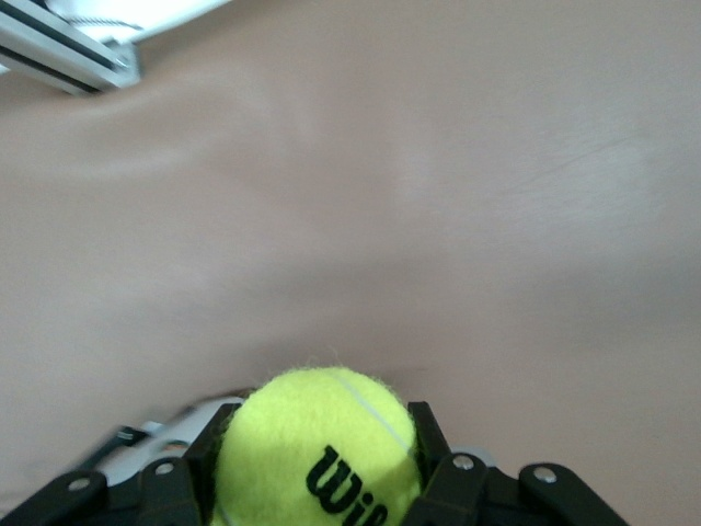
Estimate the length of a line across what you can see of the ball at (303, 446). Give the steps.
Physical span: about 5.6 cm
Opposite edges: (221, 446), (416, 446)
Span in the image = 416 - 221 = 195 px
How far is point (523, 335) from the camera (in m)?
0.35
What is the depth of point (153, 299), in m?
0.41
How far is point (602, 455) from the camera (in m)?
0.35
